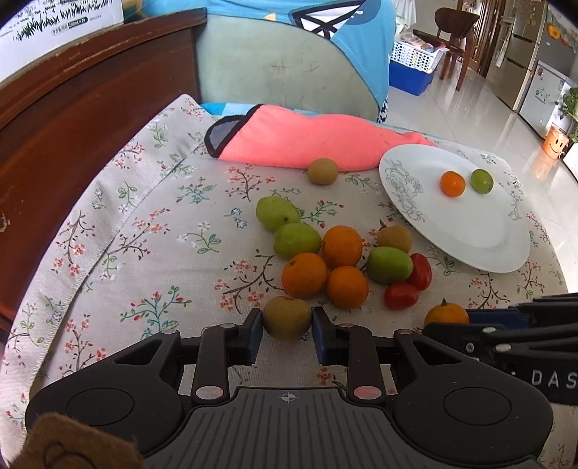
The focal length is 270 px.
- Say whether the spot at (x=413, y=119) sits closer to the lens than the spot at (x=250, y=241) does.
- No
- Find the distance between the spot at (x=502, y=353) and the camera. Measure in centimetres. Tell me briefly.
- The depth of the spot at (x=502, y=353) is 7.6 centimeters.
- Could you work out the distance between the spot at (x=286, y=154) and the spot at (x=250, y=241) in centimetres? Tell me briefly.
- The spot at (x=250, y=241) lies at a distance from the spot at (x=286, y=154) of about 11.2 centimeters.
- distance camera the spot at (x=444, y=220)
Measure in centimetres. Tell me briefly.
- The distance between the lens and the spot at (x=444, y=220) is 24.2 centimeters.
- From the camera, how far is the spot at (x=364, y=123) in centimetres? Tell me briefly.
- In this image, the depth of the spot at (x=364, y=123) is roughly 31.8 centimeters.
